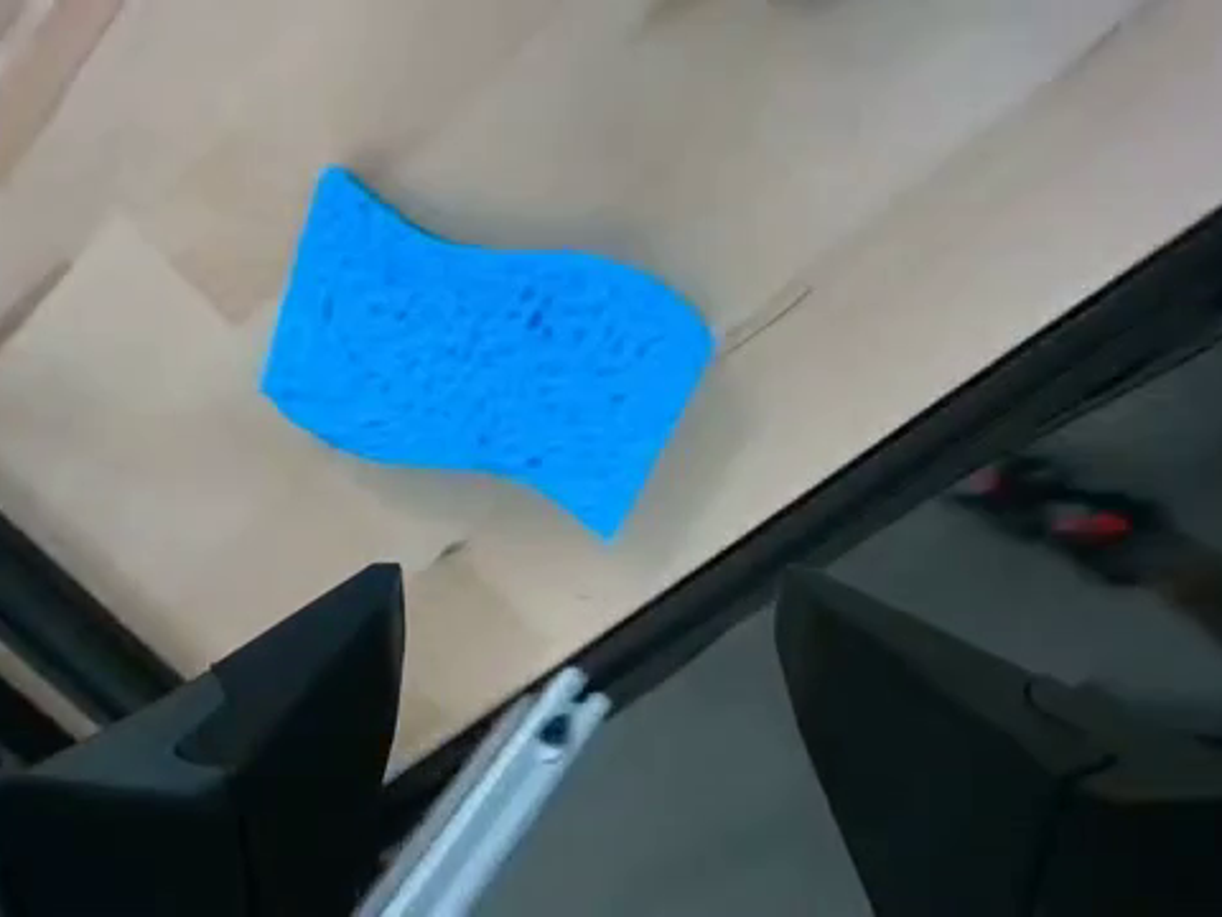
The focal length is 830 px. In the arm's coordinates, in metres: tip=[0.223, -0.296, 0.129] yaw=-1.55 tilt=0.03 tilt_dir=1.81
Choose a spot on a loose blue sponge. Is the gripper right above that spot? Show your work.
Loose blue sponge: at (482, 355)
Going straight down, the gripper lands at: (578, 386)
Gap right in the image ≈ -0.025 m
Gap up in the image ≈ 0.008 m
Image right, in the arm's axes = (cos(yaw), sin(yaw)) = (cos(-1.55), sin(-1.55)) = (0.021, -1.000)
Image up, in the arm's axes = (-sin(yaw), cos(yaw)) = (1.000, 0.021)
Move = gap right × image right + gap up × image up = -0.025 × (0.021, -1.000) + 0.008 × (1.000, 0.021) = (0.007, 0.025) m
Goal = tip + move = (0.223, -0.296) + (0.007, 0.025) = (0.230, -0.271) m
Distance to move = √(0.007² + 0.025²) = 0.026 m
Lined up (within 0.02 m)? 0.026 ≥ 0.02, so no
